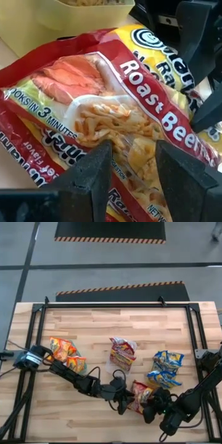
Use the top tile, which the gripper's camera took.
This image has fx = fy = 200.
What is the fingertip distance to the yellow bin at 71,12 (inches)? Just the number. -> 4.0
